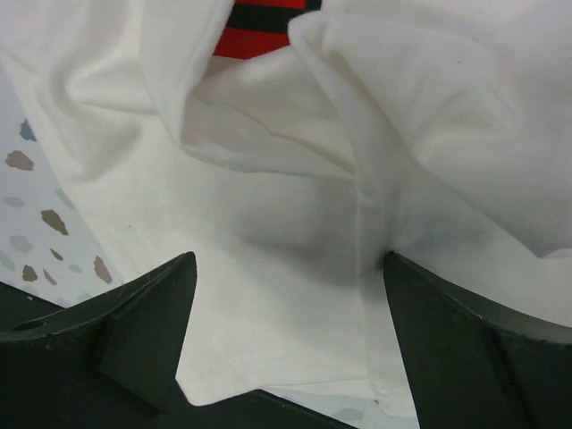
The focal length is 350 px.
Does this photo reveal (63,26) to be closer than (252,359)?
Yes

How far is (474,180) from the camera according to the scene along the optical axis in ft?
0.392

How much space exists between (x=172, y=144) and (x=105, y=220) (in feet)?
0.223

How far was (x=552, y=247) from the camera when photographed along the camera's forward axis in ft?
0.404

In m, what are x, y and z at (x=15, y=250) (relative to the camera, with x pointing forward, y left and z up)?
(0.239, 0.191, -0.021)

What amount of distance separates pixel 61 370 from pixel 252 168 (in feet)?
0.328

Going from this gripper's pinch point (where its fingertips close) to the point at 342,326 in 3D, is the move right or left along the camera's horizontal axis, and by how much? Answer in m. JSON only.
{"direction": "right", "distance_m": 0.026}

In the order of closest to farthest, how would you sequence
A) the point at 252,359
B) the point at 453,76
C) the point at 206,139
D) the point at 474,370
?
the point at 474,370
the point at 453,76
the point at 206,139
the point at 252,359

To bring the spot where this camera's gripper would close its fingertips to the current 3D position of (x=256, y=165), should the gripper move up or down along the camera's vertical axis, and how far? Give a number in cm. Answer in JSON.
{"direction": "up", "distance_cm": 4.0}

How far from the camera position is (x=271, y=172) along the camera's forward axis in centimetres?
14.7

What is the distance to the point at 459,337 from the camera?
0.082m

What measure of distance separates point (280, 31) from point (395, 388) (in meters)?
0.178

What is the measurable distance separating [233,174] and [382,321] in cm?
9.7

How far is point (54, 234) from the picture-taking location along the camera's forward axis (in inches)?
8.53

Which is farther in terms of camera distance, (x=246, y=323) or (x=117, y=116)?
(x=246, y=323)

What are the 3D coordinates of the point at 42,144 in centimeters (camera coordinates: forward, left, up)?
(17.7, 12.8, 3.9)

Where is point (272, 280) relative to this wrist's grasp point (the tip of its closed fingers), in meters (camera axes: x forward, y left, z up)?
(0.027, 0.009, -0.012)

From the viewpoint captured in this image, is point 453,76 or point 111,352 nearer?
point 111,352

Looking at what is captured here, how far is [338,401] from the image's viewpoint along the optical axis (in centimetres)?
21.0

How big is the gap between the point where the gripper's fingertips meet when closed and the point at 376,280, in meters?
0.040

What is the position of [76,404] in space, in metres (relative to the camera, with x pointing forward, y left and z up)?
(0.068, 0.043, -0.036)

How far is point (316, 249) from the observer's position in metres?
0.159

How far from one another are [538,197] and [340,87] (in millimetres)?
76

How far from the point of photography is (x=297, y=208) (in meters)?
0.152

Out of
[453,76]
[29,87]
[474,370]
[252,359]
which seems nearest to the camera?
[474,370]

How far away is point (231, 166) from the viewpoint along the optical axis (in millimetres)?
148

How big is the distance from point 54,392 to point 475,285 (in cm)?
14.5
